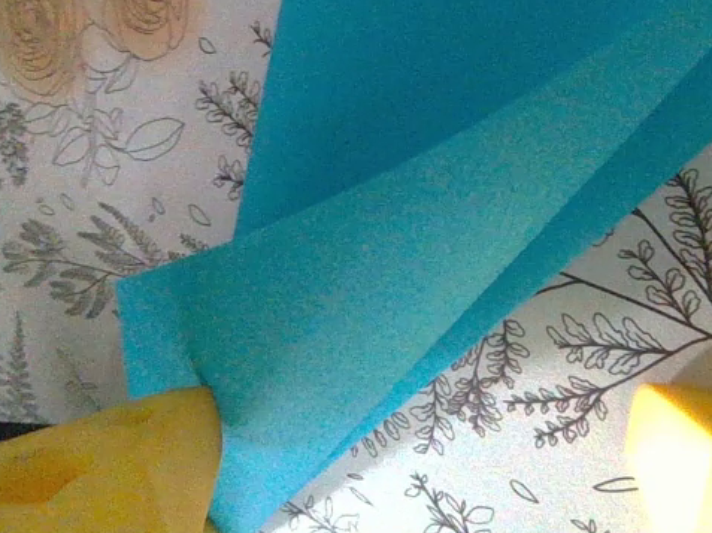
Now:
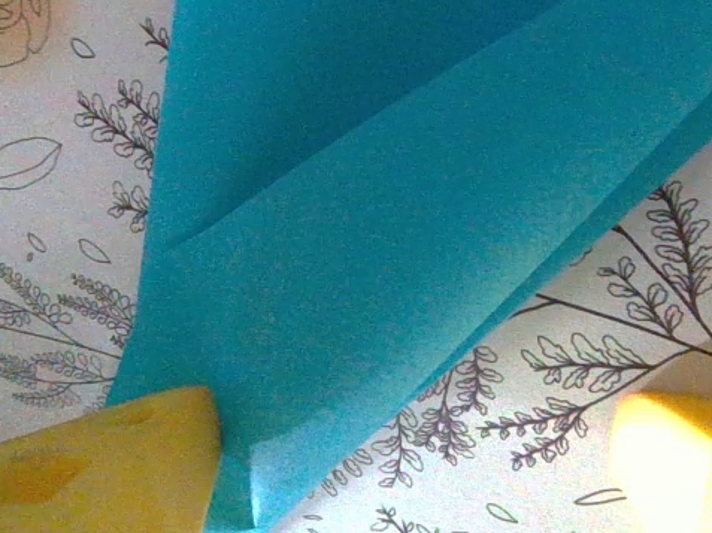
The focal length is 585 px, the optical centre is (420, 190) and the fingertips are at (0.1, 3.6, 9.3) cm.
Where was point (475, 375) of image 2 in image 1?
[504, 348]
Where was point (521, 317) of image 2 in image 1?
[546, 294]
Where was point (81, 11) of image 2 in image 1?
[209, 15]
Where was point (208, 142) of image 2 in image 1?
[292, 139]
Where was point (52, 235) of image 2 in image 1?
[170, 200]
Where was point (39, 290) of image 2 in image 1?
[156, 246]
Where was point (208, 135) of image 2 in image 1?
[292, 133]
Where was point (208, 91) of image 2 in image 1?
[295, 96]
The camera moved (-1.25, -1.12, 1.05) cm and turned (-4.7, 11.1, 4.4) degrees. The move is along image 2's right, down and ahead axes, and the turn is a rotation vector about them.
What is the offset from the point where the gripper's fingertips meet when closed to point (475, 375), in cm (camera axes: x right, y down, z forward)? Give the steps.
In image 1: (504, 348)
Lens distortion: small
Without the rotation = (504, 348) rotated by (4.7, -11.1, -4.4) degrees = (399, 294)
Parallax in y = 294 - 375 = -81 px
Pixels from centre = 294 - 190 = 104 px
Depth = (focal length * move down - pixels from centre * move ahead) / parallax = (585 * (-1.12) - 104 * 1.05) / (-81) = (-655.2 - 109.2) / (-81) = -764.4 / (-81) = 9.4 cm
Right of the camera = (x - centre x) * depth / focal length = (475 - 420) * 9.4 / 585 = 0.9 cm
Down from the camera = (y - centre y) * depth / focal length = (375 - 190) * 9.4 / 585 = 3.0 cm
Offset = (right, down, depth) - fingertips = (0.9, 3.0, 9.4) - (0.1, 3.6, 9.3) = (0.8, -0.6, 0.1) cm
Between the fingers? yes
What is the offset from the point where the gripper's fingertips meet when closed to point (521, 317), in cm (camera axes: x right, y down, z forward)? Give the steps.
In image 1: (546, 294)
Lens distortion: small
Without the rotation = (546, 294) rotated by (4.7, -11.1, -4.4) degrees = (436, 238)
Parallax in x = 436 - 521 = -85 px
Pixels from centre = 436 - 420 = 16 px
Depth = (focal length * move right - pixels from centre * move ahead) / parallax = (585 * (-1.25) - 16 * 1.05) / (-85) = (-731.25 - 16.8) / (-85) = -748.05 / (-85) = 8.8 cm
Right of the camera = (x - centre x) * depth / focal length = (521 - 420) * 8.8 / 585 = 1.5 cm
Down from the camera = (y - centre y) * depth / focal length = (317 - 190) * 8.8 / 585 = 1.9 cm
Offset = (right, down, depth) - fingertips = (1.5, 1.9, 8.8) - (0.1, 3.6, 9.3) = (1.4, -1.7, -0.5) cm
Between the fingers? maybe
